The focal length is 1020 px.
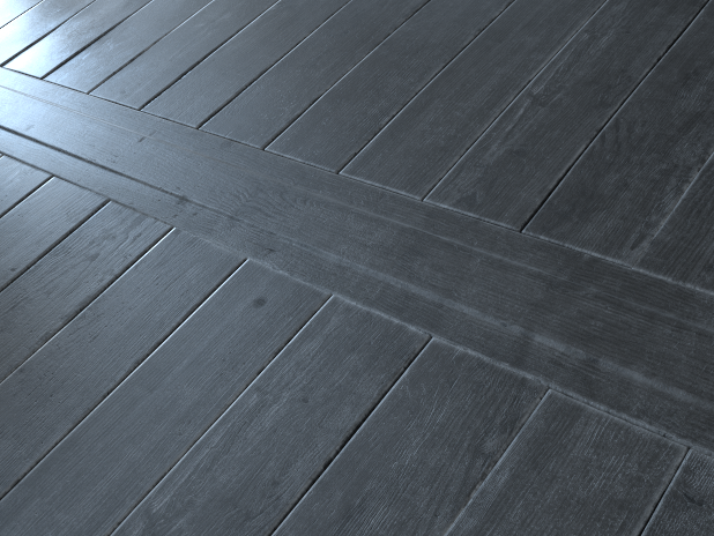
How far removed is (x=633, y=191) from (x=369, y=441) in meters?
0.51

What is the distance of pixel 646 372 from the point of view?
119 centimetres

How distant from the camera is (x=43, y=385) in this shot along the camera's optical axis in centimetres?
146

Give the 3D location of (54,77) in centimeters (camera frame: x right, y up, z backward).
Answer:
(-65, 40, -214)

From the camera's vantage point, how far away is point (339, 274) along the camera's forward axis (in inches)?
57.3

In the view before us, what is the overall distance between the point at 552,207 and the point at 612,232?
0.10 m

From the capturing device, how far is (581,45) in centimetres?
170

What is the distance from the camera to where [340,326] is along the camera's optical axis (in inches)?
54.5

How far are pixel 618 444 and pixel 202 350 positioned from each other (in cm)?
57

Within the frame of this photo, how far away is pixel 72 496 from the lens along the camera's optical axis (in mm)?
1307

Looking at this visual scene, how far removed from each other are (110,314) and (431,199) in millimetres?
501

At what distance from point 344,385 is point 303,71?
78 centimetres

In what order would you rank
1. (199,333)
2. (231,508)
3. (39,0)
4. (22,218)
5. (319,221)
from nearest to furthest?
1. (231,508)
2. (199,333)
3. (319,221)
4. (22,218)
5. (39,0)

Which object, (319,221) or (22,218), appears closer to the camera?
(319,221)

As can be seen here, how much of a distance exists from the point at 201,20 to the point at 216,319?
0.93m

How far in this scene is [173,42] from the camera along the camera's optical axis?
6.95 ft

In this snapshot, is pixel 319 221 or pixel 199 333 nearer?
pixel 199 333

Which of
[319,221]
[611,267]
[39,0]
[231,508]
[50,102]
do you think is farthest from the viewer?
[39,0]

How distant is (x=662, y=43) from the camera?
165 cm

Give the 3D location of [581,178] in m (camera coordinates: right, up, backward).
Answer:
(0.32, 0.13, -1.46)

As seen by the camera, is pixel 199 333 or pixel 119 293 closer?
pixel 199 333

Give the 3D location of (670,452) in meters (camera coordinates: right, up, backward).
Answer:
(0.33, -0.19, -1.12)

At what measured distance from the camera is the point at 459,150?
159 cm
